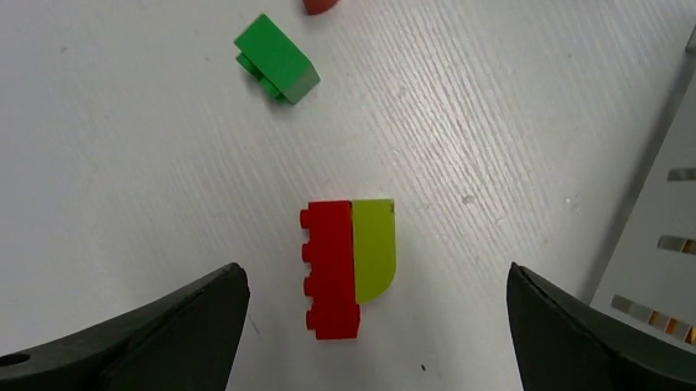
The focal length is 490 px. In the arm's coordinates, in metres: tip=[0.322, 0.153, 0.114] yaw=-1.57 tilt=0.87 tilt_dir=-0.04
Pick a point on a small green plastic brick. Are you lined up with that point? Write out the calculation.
Small green plastic brick: pixel (270, 57)
Going straight down, the gripper lands at: (374, 256)
Gap right in the image ~ -0.048 m
Gap up in the image ~ 0.089 m
Image right, in the arm's axes = (cos(yaw), sin(yaw)) = (cos(-1.57), sin(-1.57)) = (0.001, -1.000)
Image up, in the arm's axes = (-sin(yaw), cos(yaw)) = (1.000, 0.001)
Move = gap right * image right + gap up * image up = -0.048 * (0.001, -1.000) + 0.089 * (1.000, 0.001) = (0.089, 0.048) m
New position = tip + move = (0.322, 0.153) + (0.089, 0.048) = (0.411, 0.201) m
Length of the move = sqrt(0.089**2 + 0.048**2) = 0.101 m
Lined up (within 0.02 m)? 0.101 >= 0.02, so no
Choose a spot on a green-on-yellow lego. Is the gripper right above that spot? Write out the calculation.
Green-on-yellow lego: pixel (373, 214)
Going straight down, the gripper lands at: (374, 256)
Gap right in the image ~ -0.001 m
Gap up in the image ~ 0.020 m
Image right, in the arm's axes = (cos(yaw), sin(yaw)) = (cos(-1.57), sin(-1.57)) = (0.001, -1.000)
Image up, in the arm's axes = (-sin(yaw), cos(yaw)) = (1.000, 0.001)
Move = gap right * image right + gap up * image up = -0.001 * (0.001, -1.000) + 0.020 * (1.000, 0.001) = (0.020, 0.001) m
New position = tip + move = (0.322, 0.153) + (0.020, 0.001) = (0.342, 0.154) m
Length of the move = sqrt(0.020**2 + 0.001**2) = 0.02002 m
Lined up (within 0.02 m)? 0.02002 >= 0.02, so no
